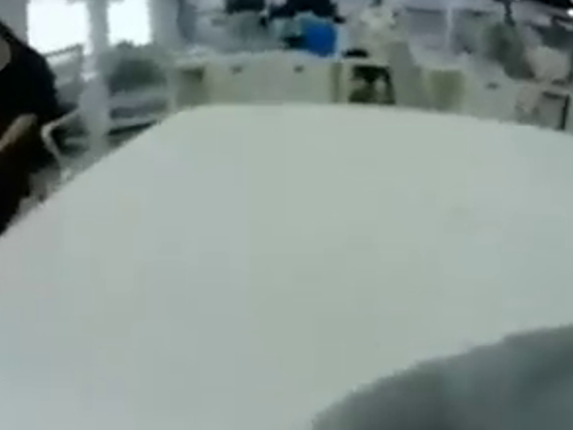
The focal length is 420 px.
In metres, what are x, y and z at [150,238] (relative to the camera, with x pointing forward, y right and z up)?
(0.424, -0.143, -0.020)

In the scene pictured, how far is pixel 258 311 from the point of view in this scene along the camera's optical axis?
0.299 metres

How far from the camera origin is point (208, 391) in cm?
22.6

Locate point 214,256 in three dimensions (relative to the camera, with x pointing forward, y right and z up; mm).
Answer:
(381, -66, -36)

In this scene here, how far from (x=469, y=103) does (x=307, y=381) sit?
2580 millimetres

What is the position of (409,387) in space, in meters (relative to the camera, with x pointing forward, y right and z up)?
(0.221, 0.071, -0.099)

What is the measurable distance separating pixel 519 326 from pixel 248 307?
204 mm

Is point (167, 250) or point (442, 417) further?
point (167, 250)

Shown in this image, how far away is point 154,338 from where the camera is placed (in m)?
0.273

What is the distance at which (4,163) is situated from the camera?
4.774 ft

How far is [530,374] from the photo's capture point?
0.218m

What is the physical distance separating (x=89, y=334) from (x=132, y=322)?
0.116ft

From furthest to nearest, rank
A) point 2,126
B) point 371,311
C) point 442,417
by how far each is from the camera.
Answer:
point 2,126, point 371,311, point 442,417

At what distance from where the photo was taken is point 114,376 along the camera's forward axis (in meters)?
0.239

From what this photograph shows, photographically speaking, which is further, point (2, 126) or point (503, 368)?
point (2, 126)

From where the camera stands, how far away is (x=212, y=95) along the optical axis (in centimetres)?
242.5

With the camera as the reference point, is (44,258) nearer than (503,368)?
No

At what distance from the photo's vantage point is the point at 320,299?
0.310m

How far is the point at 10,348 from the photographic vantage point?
0.868ft

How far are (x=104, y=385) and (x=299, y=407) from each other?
0.411 ft

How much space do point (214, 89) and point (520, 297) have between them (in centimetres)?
235.5

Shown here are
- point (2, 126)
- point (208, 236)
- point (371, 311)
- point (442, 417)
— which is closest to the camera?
point (442, 417)

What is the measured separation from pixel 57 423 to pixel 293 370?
0.152 m
